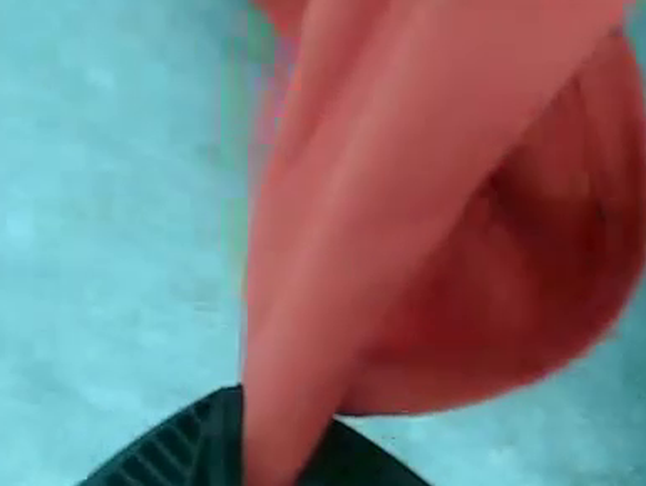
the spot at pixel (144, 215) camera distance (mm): 249
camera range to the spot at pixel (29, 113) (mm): 252
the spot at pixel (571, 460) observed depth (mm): 239
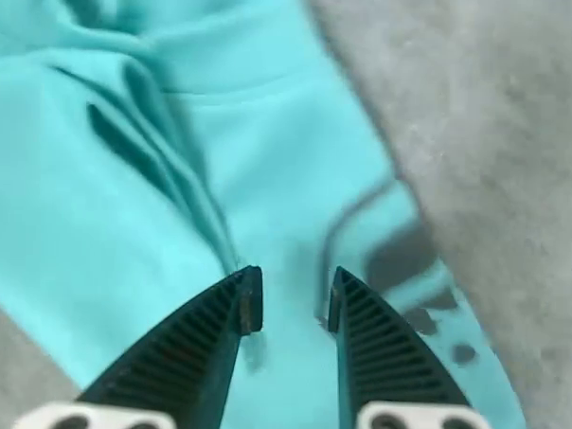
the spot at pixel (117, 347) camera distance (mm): 158
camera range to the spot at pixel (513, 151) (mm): 141
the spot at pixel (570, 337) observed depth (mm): 170
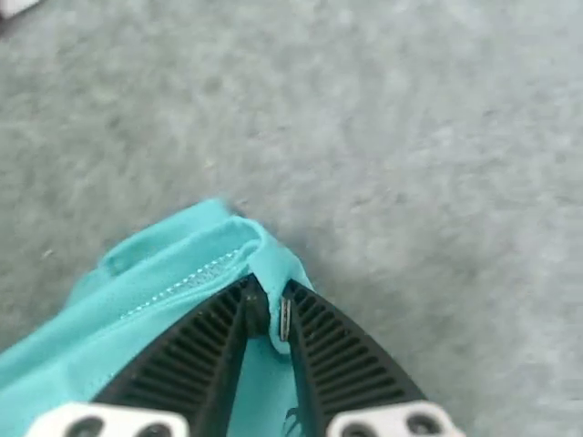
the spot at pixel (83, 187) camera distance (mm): 144
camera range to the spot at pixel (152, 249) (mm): 137
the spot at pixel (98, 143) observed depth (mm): 146
